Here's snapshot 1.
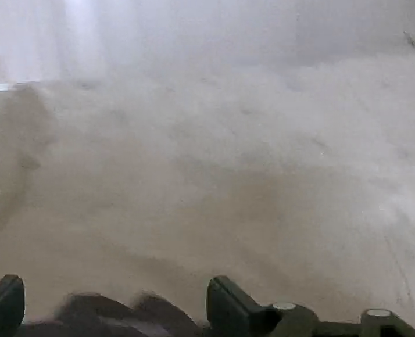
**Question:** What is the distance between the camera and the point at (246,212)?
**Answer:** approx. 16.7 inches

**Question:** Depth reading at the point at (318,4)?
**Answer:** approx. 61.2 inches

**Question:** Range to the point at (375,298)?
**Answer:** approx. 12.9 inches

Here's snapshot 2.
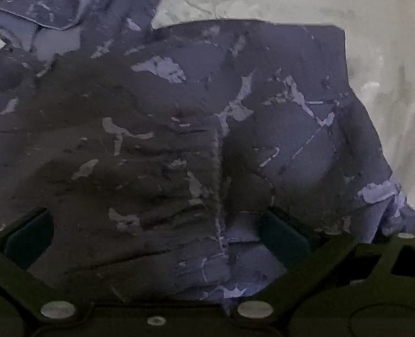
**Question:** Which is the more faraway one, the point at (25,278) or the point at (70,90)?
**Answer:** the point at (70,90)

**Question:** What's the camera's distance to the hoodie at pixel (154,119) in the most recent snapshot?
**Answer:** approx. 7.0 inches

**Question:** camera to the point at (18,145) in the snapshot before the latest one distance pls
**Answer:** approx. 18.6 inches

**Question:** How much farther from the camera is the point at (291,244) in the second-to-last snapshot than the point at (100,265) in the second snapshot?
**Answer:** 10.3 inches

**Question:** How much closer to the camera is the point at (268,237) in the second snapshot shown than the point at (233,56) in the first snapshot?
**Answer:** 57.5 inches

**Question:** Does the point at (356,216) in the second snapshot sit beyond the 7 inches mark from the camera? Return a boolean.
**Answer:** false

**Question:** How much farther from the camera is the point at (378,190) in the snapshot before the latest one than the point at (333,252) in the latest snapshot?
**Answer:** 15.1 inches

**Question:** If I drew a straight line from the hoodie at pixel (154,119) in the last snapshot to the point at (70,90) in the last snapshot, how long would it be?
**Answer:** approx. 3.5 inches

